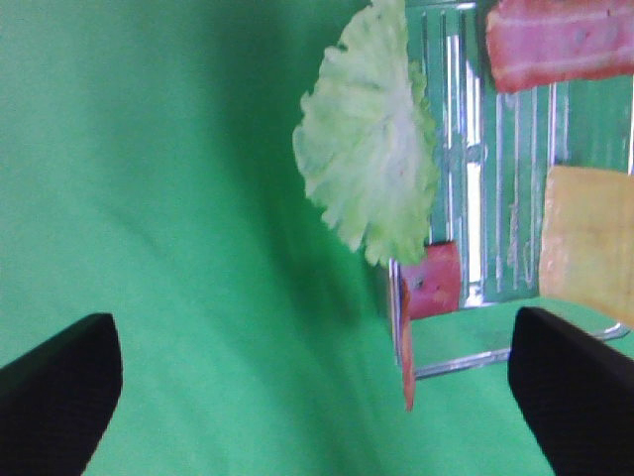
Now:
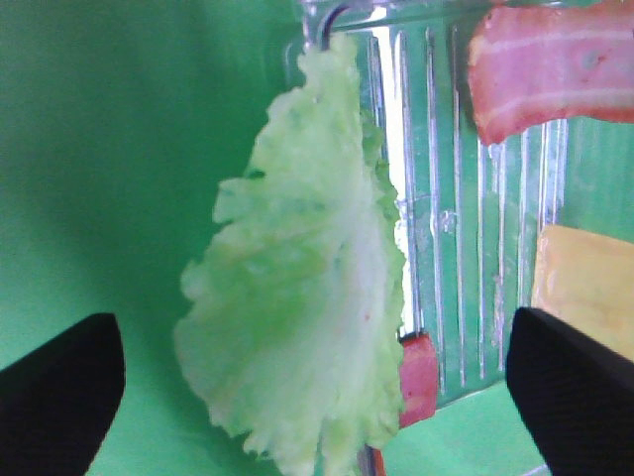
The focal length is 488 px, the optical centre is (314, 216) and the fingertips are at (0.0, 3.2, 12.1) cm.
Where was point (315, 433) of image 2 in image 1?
[363, 225]
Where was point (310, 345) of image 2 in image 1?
[364, 172]
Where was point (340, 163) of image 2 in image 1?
[390, 66]
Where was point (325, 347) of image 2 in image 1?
[372, 177]
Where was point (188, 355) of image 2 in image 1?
[299, 148]
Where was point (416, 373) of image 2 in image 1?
[443, 271]
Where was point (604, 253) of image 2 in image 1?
[596, 183]
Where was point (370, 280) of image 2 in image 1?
[406, 151]
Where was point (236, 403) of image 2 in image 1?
[320, 188]
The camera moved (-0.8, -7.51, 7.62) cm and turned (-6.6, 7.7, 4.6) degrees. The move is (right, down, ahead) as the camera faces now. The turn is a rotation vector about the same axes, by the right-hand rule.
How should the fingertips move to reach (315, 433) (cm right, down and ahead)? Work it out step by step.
Same point in image 1: (363, 225)
Lens distortion: small
With the camera's turn undone = (363, 225) rotated by (6.6, -7.7, -4.6) degrees = (296, 167)
Shift in y = 167 - 433 = -266 px
Pixels from centre = 167 - 216 = -49 px
Depth = (focal length · move down - pixels from centre · move ahead) / shift = (488 · (-7.51) - (-49) · 7.62) / (-266) = (-3664.88 - (-373.38)) / (-266) = -3291.5 / (-266) = 12.4 cm
Right of the camera = (x - centre x) · depth / focal length = (315 - 314) · 12.4 / 488 = 0.0 cm
Down from the camera = (y - centre y) · depth / focal length = (433 - 216) · 12.4 / 488 = 5.5 cm
From the fingertips = (right, down, depth) - fingertips = (0.0, 5.5, 12.4) - (0.0, 3.2, 12.1) = (0.0, 2.3, 0.3) cm
Between the fingers? no
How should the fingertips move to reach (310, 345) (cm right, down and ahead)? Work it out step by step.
Same point in image 1: (364, 172)
Lens distortion: small
With the camera's turn undone = (364, 172) rotated by (6.6, -7.7, -4.6) degrees = (293, 113)
Shift in y = 113 - 345 = -232 px
Pixels from centre = 113 - 216 = -103 px
Depth = (focal length · move down - pixels from centre · move ahead) / shift = (488 · (-7.51) - (-103) · 7.62) / (-232) = (-3664.88 - (-784.86)) / (-232) = -2880.02 / (-232) = 12.4 cm
Right of the camera = (x - centre x) · depth / focal length = (310 - 314) · 12.4 / 488 = -0.1 cm
Down from the camera = (y - centre y) · depth / focal length = (345 - 216) · 12.4 / 488 = 3.3 cm
From the fingertips = (right, down, depth) - fingertips = (-0.1, 3.3, 12.4) - (0.0, 3.2, 12.1) = (-0.1, 0.1, 0.3) cm
Between the fingers? yes
